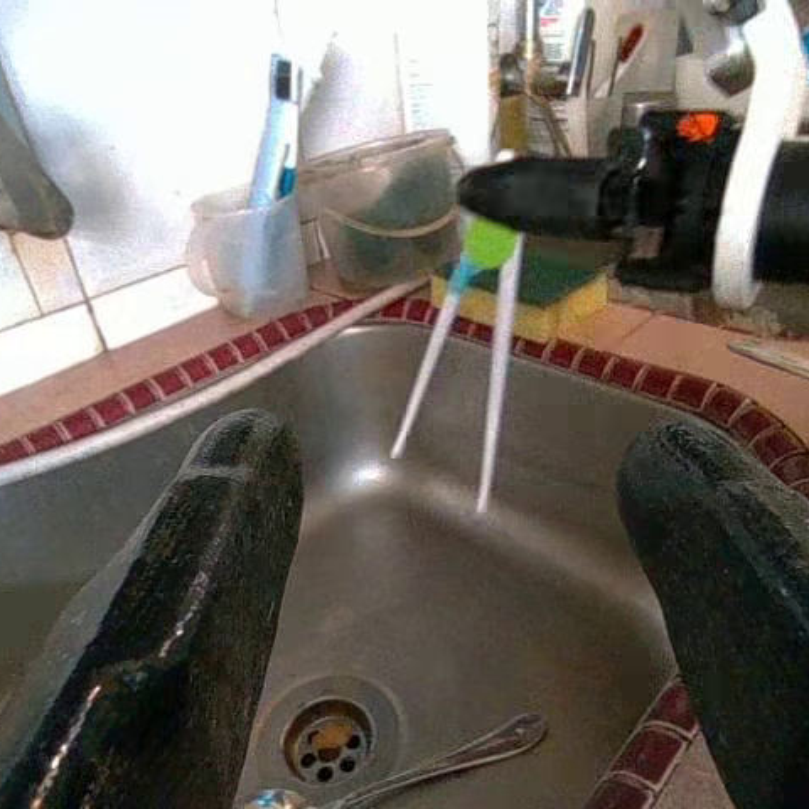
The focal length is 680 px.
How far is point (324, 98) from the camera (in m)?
0.54
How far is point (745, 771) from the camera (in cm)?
7.1
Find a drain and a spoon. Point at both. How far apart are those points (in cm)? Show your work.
Drain: pixel (329, 740), depth ≈ 39.6 cm
Spoon: pixel (528, 728), depth ≈ 38.5 cm
Gap in the image plane ≈ 11.5 cm
Depth gap = 39.6 - 38.5 = 1.1 cm
Straight-line distance = √(gap in the image plane² + depth gap²) = √(11.5² + 1.1²) = 11.6 cm
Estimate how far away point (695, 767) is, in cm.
18.8
